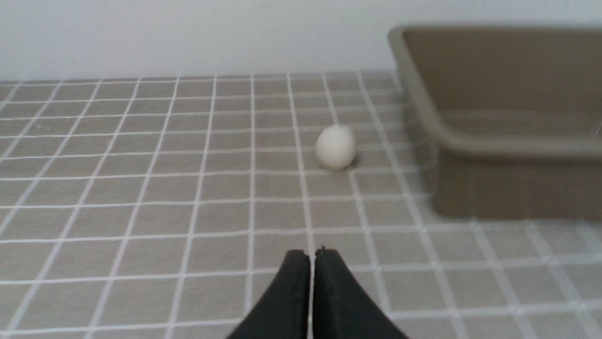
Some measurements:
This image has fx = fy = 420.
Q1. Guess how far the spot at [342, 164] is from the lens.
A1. about 411 mm

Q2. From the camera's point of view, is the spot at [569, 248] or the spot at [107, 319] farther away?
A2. the spot at [569, 248]

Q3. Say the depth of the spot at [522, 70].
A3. about 471 mm

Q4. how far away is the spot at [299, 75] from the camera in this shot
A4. about 580 mm

